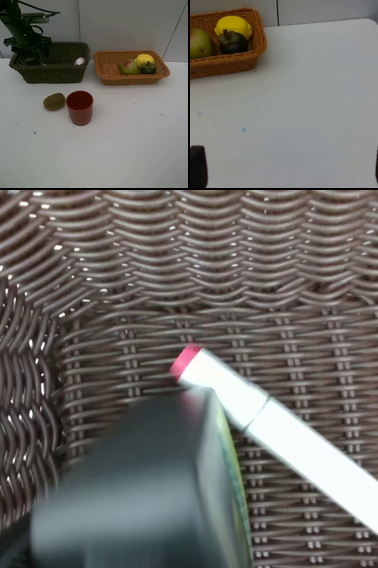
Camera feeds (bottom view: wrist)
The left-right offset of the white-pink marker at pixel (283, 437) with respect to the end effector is 2.2 cm to the right.
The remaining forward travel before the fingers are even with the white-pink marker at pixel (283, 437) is 7.4 cm.
